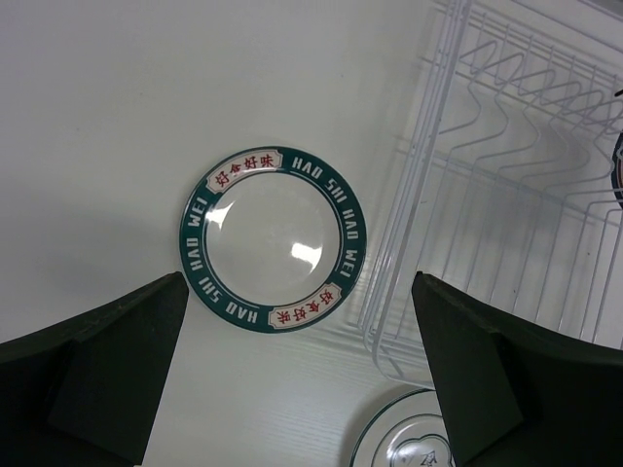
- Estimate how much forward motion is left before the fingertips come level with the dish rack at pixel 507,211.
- 21.6 cm
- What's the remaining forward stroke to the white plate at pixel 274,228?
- 16.7 cm
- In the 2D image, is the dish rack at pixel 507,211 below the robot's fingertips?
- No
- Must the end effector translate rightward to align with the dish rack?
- Yes
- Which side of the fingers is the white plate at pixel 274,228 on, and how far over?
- Left: 3.3 cm
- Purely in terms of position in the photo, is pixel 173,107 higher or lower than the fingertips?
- Higher
